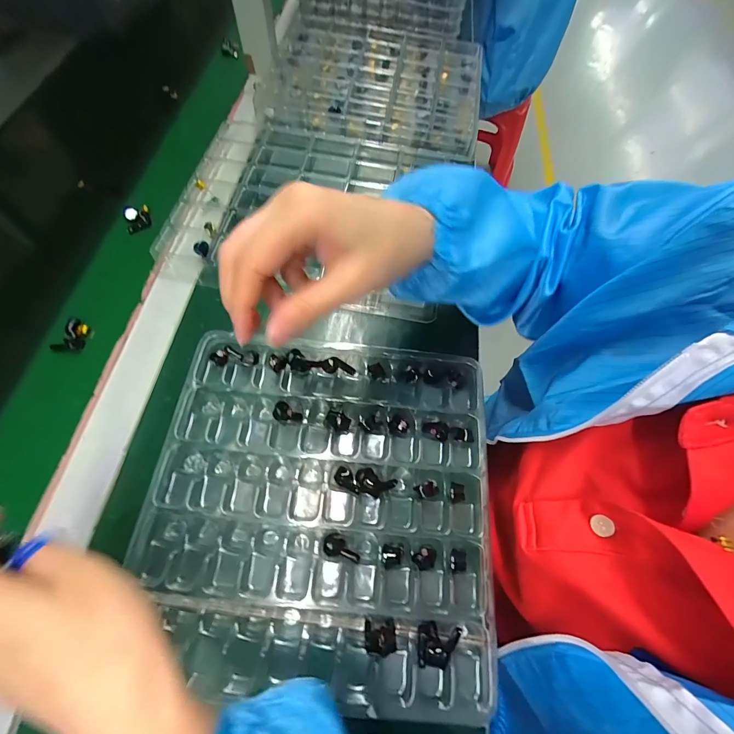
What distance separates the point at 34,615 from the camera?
0.496ft

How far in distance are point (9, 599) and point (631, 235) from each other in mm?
406

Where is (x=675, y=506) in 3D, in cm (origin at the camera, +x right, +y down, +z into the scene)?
(16.1, 7.3, 18.6)

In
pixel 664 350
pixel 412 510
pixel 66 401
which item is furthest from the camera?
pixel 66 401

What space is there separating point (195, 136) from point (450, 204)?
0.595 metres

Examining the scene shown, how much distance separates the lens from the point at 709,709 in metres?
0.126

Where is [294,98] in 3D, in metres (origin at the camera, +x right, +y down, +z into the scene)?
(-0.100, -0.375, 0.495)

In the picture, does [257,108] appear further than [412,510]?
Yes

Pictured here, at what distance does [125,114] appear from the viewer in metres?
0.668

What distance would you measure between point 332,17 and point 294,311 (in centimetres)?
66.0

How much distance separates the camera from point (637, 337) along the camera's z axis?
0.785 ft

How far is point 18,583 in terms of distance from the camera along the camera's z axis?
0.162 meters

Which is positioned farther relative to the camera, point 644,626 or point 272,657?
point 272,657

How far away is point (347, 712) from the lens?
0.698ft

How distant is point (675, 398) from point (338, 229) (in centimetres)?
18.1

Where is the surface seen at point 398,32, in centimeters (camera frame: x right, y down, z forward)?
(5.1, -54.5, 57.9)

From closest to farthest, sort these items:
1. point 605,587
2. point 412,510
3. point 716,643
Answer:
point 716,643 < point 605,587 < point 412,510

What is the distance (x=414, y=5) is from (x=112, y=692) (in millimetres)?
849

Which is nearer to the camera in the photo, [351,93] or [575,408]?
[575,408]

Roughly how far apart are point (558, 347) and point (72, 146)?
955 mm

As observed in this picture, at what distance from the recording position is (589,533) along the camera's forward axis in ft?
0.670

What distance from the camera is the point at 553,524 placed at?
22.3 centimetres

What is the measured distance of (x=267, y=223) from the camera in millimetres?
173
